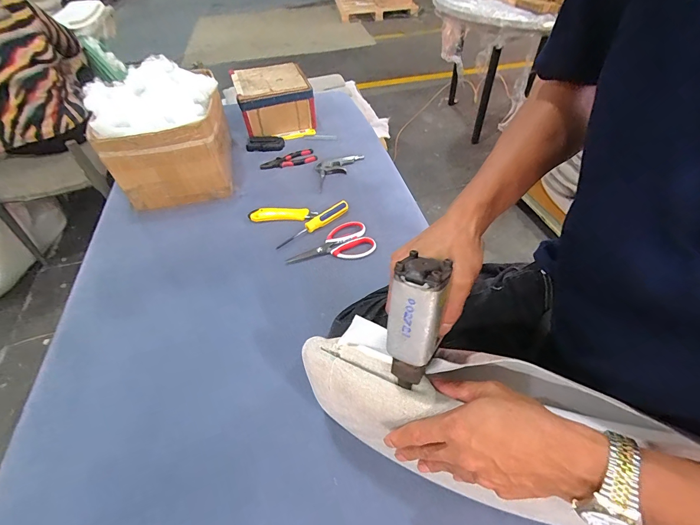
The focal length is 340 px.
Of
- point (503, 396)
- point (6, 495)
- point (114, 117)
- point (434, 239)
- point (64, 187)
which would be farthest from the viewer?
point (64, 187)

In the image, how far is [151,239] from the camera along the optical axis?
0.760m

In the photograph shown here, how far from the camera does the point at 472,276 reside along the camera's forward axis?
308mm

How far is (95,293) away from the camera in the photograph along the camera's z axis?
666 mm

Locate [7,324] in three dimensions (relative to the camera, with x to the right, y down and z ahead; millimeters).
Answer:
(-1497, 269, 1485)

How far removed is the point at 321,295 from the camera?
2.149ft

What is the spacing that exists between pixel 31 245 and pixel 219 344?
174.0 centimetres

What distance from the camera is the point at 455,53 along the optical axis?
2158 millimetres

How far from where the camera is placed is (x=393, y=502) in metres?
0.433

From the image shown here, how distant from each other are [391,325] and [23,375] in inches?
70.70

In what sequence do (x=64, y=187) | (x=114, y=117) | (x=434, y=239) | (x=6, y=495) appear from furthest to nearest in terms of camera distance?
1. (x=64, y=187)
2. (x=114, y=117)
3. (x=6, y=495)
4. (x=434, y=239)

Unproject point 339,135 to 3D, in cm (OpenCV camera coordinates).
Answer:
(-3.3, -38.8, 103.7)

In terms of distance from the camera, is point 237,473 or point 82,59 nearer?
point 237,473

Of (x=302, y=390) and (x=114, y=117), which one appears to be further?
(x=114, y=117)

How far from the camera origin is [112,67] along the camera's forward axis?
6.811ft

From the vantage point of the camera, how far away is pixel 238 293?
2.190 feet

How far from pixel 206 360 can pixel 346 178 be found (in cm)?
55.6

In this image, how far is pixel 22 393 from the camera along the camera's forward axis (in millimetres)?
1359

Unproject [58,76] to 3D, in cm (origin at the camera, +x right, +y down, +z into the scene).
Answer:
(-134.1, -85.5, 156.2)

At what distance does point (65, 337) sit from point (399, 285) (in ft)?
2.129

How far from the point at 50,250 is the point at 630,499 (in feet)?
7.760

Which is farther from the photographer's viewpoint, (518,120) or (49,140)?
(49,140)

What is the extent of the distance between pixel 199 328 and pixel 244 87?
74.8cm
